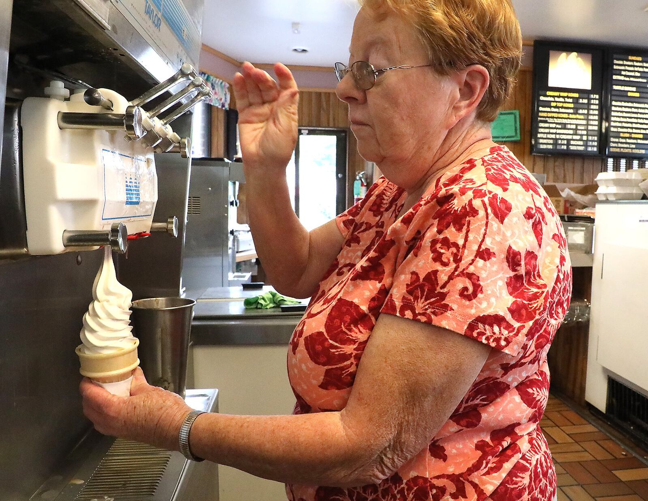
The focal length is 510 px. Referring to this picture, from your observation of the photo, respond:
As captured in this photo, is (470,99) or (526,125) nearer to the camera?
(470,99)

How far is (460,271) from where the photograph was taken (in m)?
0.65

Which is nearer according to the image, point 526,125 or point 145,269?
point 145,269

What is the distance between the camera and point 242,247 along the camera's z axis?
4.58 m

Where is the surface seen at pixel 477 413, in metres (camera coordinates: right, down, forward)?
(0.22, 0.24, 0.75)

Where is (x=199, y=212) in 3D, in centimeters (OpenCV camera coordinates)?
(-71, -22, 293)

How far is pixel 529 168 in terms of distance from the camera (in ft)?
17.0

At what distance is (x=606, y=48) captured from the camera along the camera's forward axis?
189 inches

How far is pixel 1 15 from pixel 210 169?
8.44 ft

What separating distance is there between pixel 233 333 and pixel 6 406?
91 centimetres

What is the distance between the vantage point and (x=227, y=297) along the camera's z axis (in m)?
2.03

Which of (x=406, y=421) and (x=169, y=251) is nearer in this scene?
(x=406, y=421)

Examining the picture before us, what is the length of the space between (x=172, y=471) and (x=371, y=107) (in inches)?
28.8

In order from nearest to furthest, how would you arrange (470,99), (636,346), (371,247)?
(470,99) < (371,247) < (636,346)

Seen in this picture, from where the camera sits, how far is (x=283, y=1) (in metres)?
3.94

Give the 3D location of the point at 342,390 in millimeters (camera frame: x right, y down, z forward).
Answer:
(26, 204, 747)

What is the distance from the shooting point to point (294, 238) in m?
1.13

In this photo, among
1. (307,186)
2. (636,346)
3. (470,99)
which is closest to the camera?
(470,99)

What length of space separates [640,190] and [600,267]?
0.50 metres

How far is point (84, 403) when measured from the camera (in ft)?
2.62

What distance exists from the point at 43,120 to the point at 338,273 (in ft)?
1.73

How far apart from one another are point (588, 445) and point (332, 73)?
4.62 metres

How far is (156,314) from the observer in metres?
1.01
